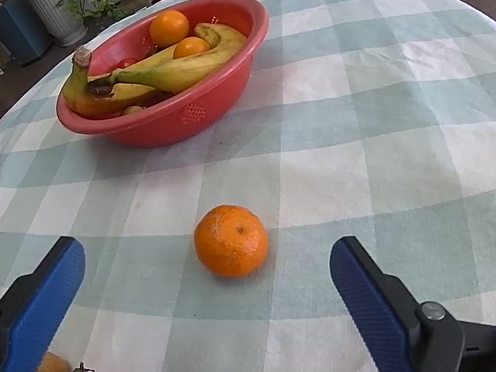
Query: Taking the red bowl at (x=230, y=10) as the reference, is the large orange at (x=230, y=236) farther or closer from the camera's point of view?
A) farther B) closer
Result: B) closer
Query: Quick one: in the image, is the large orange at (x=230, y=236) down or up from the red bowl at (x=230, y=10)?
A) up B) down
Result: B) down
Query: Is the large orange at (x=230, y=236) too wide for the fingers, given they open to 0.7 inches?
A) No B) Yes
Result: B) Yes
